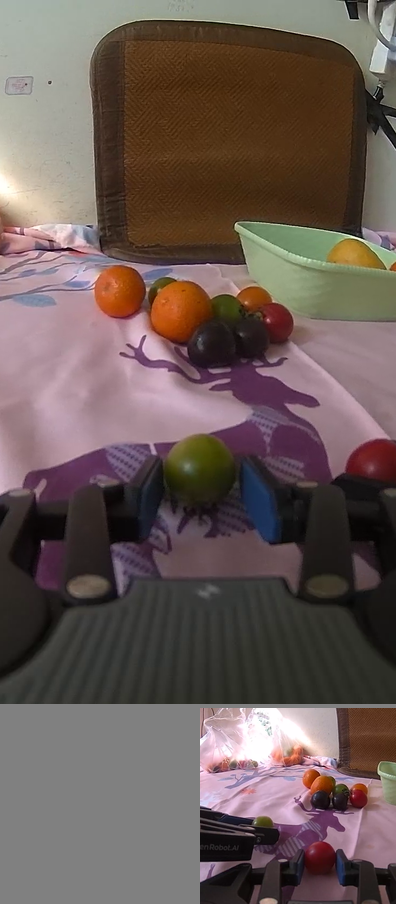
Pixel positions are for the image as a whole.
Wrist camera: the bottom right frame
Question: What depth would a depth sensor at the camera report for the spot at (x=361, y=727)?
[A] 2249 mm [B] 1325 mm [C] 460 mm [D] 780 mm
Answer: [C] 460 mm

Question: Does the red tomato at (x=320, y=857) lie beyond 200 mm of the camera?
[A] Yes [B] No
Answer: [B] No

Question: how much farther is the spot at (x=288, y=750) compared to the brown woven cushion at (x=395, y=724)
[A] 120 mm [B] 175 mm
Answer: [B] 175 mm

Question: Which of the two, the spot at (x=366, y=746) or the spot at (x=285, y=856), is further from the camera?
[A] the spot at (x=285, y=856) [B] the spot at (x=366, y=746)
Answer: [B] the spot at (x=366, y=746)

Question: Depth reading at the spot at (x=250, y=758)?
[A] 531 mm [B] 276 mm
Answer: [A] 531 mm

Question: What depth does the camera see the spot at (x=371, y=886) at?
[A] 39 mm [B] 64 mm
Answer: [B] 64 mm

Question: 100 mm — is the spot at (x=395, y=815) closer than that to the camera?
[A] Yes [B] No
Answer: [B] No

